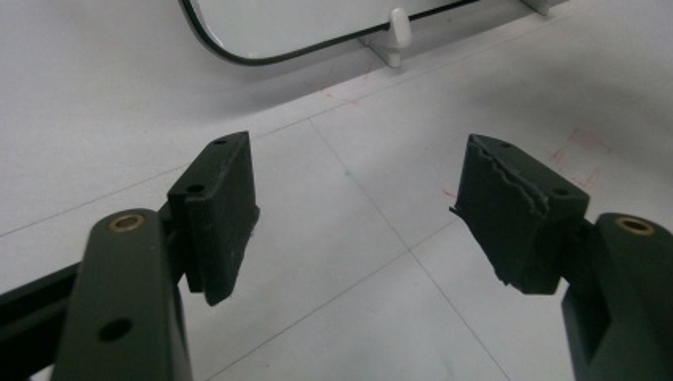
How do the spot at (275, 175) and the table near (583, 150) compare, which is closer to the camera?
Should be the spot at (275, 175).
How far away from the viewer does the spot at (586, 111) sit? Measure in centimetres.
23.4 cm from the camera.
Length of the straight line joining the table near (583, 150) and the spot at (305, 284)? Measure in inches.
Straight line: 7.6 in.
